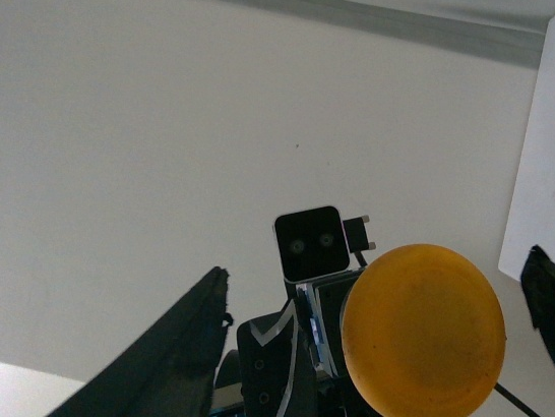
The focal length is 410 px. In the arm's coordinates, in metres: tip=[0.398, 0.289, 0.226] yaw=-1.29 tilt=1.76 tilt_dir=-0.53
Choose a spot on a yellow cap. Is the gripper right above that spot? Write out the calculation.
Yellow cap: at (422, 331)
Spot straight below the gripper: (365, 270)
Offset right in the image ≈ -0.010 m (measured in the arm's xy plane; from this camera angle, the point appears right of the landing spot)
Offset up in the image ≈ -0.009 m
Image right, in the arm's axes = (cos(yaw), sin(yaw)) = (cos(-1.29), sin(-1.29)) = (0.277, -0.961)
Image up, in the arm's axes = (-sin(yaw), cos(yaw)) = (0.961, 0.277)
Move = offset right · image right + offset up · image up = -0.010 · (0.277, -0.961) + (-0.009) · (0.961, 0.277) = (-0.011, 0.007) m
Goal = tip + move = (0.398, 0.289) + (-0.011, 0.007) = (0.387, 0.296) m
Length of the move = √((-0.011)² + 0.007²) = 0.013 m
Lined up (within 0.02 m)? 0.013 < 0.02, so yes
